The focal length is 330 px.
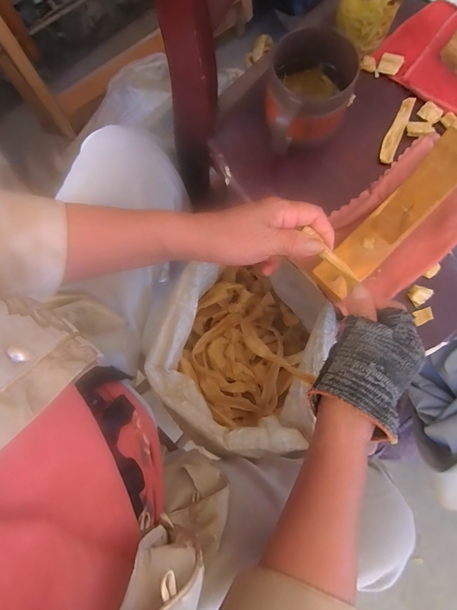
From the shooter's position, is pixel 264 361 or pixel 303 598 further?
pixel 264 361

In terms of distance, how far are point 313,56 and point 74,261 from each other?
348 mm

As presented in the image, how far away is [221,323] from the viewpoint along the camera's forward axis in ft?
1.785

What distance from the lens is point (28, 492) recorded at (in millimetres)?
181

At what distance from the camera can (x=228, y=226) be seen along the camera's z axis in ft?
0.931

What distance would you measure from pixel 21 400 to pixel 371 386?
0.224 metres

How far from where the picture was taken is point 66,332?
0.700 ft

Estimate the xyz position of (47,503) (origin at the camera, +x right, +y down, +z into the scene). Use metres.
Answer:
(-0.104, 0.114, 0.189)

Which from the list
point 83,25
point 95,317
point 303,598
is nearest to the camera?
point 303,598

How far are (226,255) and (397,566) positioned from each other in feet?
1.092

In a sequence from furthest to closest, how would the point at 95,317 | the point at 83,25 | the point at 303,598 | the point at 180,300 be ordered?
the point at 83,25
the point at 180,300
the point at 95,317
the point at 303,598

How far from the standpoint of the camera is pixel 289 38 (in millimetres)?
359

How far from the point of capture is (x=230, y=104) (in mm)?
441

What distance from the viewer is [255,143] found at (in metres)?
0.405

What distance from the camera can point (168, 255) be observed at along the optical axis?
0.303 meters

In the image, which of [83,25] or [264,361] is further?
[83,25]

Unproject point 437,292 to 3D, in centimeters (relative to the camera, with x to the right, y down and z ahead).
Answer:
(23.8, -1.4, 37.7)

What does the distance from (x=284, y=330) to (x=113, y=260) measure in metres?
0.364

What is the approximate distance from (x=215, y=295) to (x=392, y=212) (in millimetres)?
306

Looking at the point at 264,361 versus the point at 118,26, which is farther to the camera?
the point at 118,26

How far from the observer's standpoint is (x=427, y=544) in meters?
0.747

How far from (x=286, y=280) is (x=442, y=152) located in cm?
34.1

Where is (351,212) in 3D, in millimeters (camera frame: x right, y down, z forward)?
(143, -108, 384)
